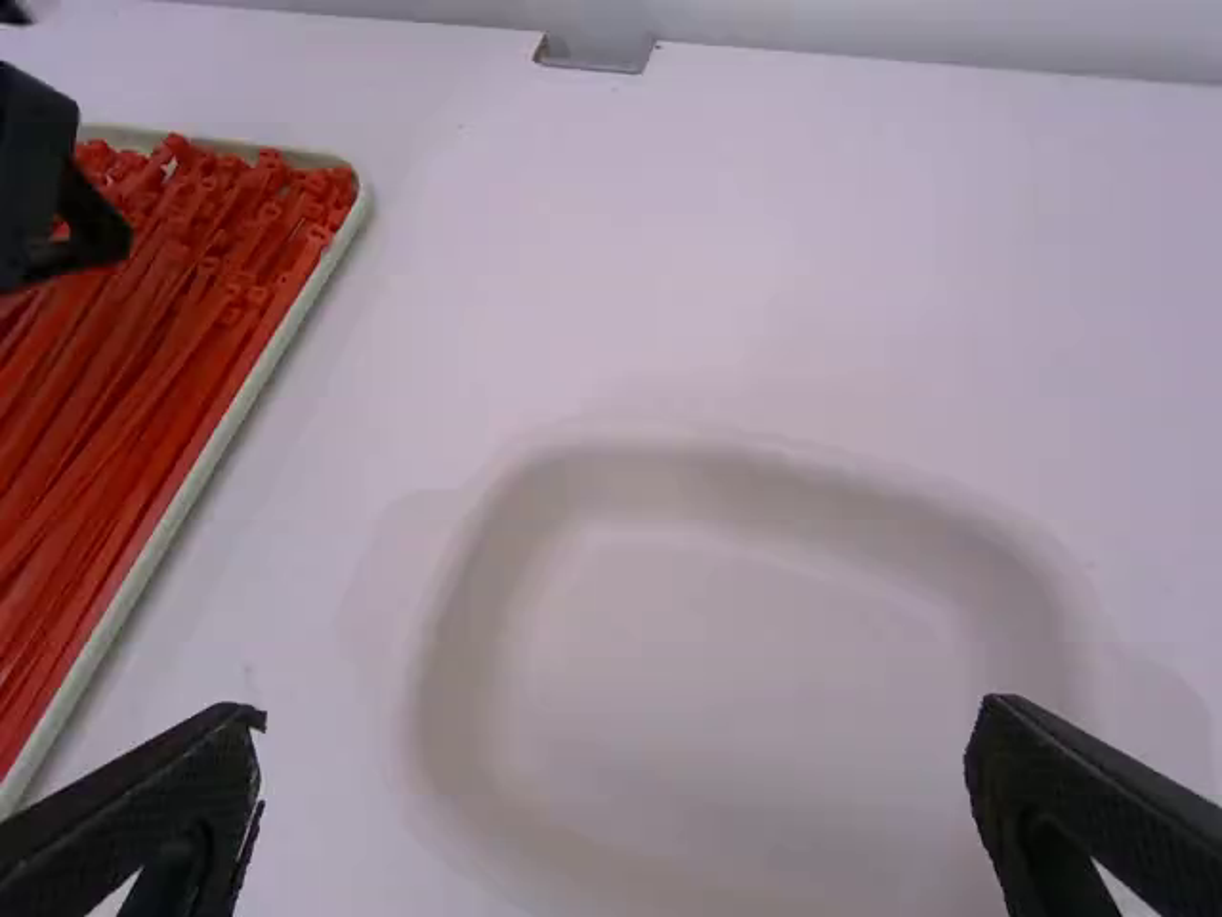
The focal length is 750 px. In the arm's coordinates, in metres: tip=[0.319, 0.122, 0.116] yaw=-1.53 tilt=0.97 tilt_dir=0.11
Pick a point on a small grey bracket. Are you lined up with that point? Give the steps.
Small grey bracket: pixel (554, 52)
Where the gripper would land if lowered vertically: (670, 828)
Gap right in the picture ≈ -0.049 m
Gap up in the picture ≈ 0.399 m
Picture right, in the arm's axes = (cos(yaw), sin(yaw)) = (cos(-1.53), sin(-1.53)) = (0.041, -0.999)
Picture up, in the arm's axes = (-sin(yaw), cos(yaw)) = (0.999, 0.041)
Move = gap right × picture right + gap up × picture up = -0.049 × (0.041, -0.999) + 0.399 × (0.999, 0.041) = (0.397, 0.065) m
Target = tip + move = (0.319, 0.122) + (0.397, 0.065) = (0.716, 0.187) m
Length of the move = √(0.397² + 0.065²) = 0.402 m
Lined up (within 0.02 m)? 0.402 ≥ 0.02, so no
